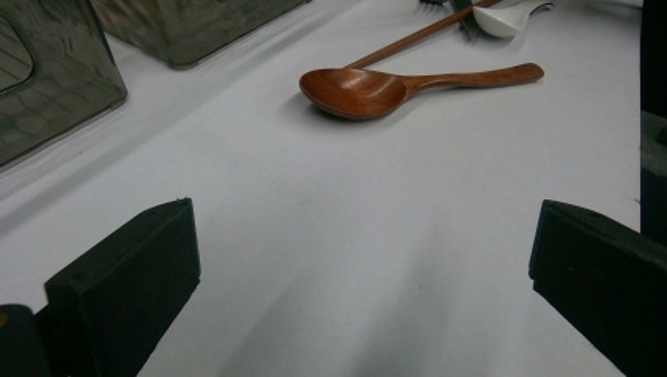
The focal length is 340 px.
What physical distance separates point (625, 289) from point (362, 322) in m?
0.087

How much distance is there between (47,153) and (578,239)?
0.688ft

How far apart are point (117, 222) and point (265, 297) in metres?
0.072

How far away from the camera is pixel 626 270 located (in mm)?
61

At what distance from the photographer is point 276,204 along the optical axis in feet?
0.520

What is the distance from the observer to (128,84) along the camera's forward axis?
0.198 metres

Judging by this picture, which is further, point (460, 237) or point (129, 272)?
point (460, 237)

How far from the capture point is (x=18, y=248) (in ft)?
0.433

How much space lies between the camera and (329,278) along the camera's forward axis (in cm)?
13.9

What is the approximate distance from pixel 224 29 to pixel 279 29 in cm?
4.9

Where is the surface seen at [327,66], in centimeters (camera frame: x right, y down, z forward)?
(-0.4, -8.3, 23.2)

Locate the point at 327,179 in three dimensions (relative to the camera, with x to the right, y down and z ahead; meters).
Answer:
(-0.003, -0.004, 0.171)

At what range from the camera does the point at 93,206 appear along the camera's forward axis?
5.78 inches

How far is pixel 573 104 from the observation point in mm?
237

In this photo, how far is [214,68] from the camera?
0.216 metres

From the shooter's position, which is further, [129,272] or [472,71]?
[472,71]

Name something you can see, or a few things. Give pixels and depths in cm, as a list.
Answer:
- wooden spoon (368, 91): 19.7 cm

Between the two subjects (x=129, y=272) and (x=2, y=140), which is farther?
(x=2, y=140)
